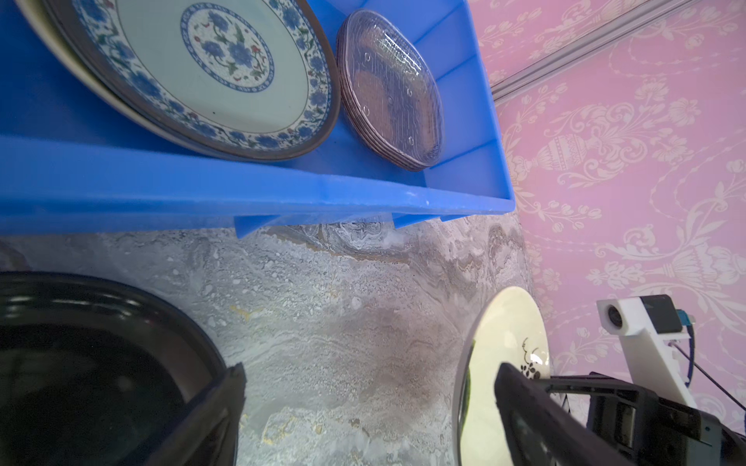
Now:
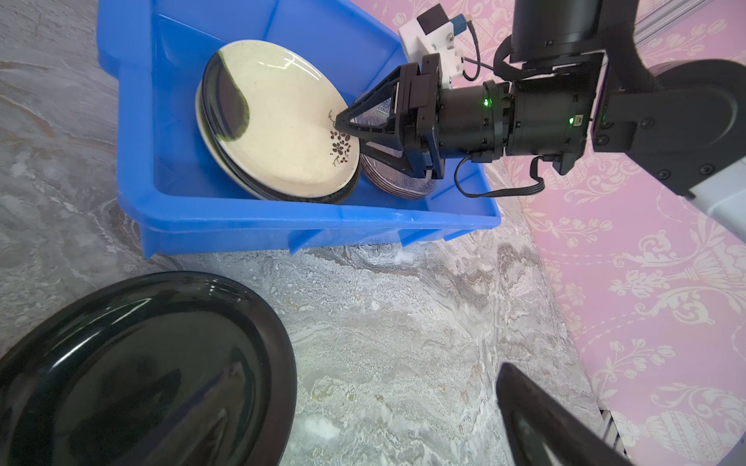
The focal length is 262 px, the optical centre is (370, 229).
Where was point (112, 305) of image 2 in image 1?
out of view
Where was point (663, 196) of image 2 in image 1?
[658, 189]
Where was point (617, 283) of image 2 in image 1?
[594, 273]
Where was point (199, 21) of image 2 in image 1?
out of view
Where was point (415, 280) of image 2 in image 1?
[404, 269]
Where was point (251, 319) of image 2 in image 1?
[161, 346]
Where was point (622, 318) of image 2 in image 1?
[593, 306]
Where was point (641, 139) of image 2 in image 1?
moved
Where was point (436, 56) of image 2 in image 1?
moved
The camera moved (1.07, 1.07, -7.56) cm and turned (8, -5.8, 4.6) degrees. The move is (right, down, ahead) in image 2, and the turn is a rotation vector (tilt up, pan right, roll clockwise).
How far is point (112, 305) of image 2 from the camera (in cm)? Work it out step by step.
Match in image 1: out of view, so can't triangulate
Depth by eye ≈ 14.9 cm
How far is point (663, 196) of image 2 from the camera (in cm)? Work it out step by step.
Match in image 1: (658, 189)
Lens distortion: small
With the camera's turn undone = (658, 189) rotated by (-8, 5.8, -4.6) degrees = (714, 197)
Shift in x = 714 - 663 = 51 px
Pixels from centre = 714 - 370 = 344 px
Depth = (focal length × move right - pixels from centre × move ahead) / shift = (262 × 1.07 - 344 × (-7.56)) / 51 = (280.34 - (-2600.64)) / 51 = 2880.98 / 51 = 56.5 cm
